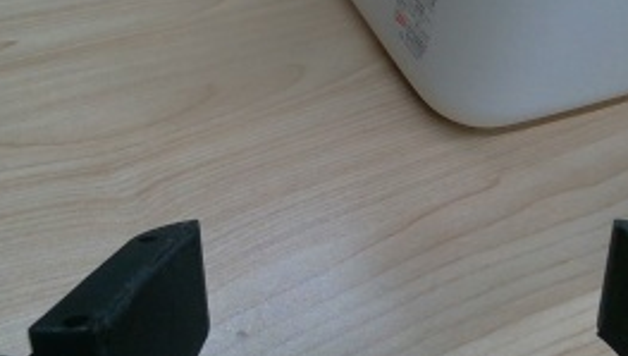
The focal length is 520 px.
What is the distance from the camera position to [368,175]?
214 millimetres

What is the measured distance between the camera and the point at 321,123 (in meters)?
0.23

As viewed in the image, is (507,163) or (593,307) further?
(507,163)

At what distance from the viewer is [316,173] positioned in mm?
214

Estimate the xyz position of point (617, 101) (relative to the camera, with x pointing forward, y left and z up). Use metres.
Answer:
(0.250, -0.151, 0.038)

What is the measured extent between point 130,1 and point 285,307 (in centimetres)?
18.5

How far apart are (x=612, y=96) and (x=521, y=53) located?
0.258 ft

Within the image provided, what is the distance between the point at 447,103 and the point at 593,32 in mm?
60

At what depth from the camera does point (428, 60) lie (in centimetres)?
21.0

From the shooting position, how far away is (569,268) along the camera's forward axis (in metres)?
0.19

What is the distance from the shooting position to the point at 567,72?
203 millimetres

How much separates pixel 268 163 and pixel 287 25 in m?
0.09

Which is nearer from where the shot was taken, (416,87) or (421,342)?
(421,342)

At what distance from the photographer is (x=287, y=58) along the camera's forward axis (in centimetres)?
25.6

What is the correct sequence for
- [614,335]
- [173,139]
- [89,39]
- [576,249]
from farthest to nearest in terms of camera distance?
[89,39] > [173,139] > [576,249] > [614,335]

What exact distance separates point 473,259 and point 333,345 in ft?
0.21

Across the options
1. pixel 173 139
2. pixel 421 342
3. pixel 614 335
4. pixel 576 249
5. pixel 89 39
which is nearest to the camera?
pixel 614 335

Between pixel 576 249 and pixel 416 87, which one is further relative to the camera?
pixel 416 87

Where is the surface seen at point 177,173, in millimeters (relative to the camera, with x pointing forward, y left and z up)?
(211, 53, 1)

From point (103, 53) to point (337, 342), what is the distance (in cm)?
17.3

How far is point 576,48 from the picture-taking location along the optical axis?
0.19 meters

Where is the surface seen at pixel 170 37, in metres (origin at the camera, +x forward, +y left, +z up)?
(0.261, 0.068, 0.067)

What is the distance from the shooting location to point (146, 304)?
0.07m
